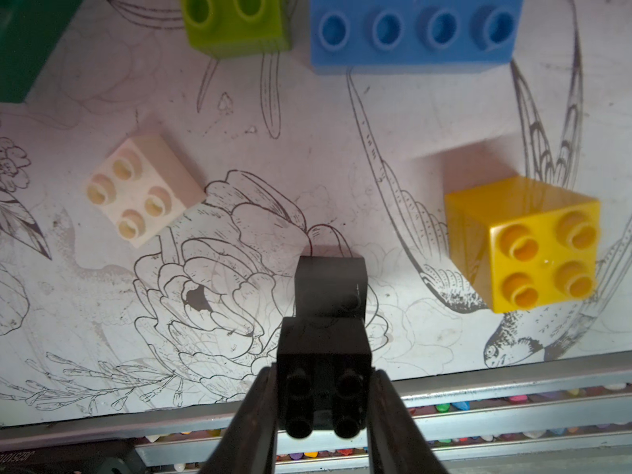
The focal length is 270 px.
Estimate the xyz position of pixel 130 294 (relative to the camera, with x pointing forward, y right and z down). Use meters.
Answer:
(0.152, -0.102, 0.029)

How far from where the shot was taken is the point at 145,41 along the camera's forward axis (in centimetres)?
10.6

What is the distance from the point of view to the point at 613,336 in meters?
0.13

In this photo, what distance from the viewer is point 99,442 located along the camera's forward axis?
0.20 m

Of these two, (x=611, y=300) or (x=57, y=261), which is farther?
(x=57, y=261)

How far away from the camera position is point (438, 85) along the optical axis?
0.10 metres

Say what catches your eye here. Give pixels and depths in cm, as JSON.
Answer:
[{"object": "metal rail", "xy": [491, 391], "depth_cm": 15.1}, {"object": "yellow brick", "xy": [532, 245], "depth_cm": 7.9}, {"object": "white brick", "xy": [142, 190], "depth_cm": 10.8}, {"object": "black brick", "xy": [323, 353], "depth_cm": 8.6}]

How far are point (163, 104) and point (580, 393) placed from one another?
0.849 ft

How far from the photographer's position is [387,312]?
140 mm

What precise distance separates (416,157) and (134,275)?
0.499 feet

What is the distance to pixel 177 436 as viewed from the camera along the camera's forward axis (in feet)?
0.64

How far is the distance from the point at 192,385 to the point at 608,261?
23.3 cm

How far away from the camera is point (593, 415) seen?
5.95 inches

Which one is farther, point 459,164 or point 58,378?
point 58,378

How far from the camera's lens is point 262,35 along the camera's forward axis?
0.279 ft

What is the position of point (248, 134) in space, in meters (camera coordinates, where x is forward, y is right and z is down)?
(0.115, -0.028, -0.041)

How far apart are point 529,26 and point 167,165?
0.477 feet
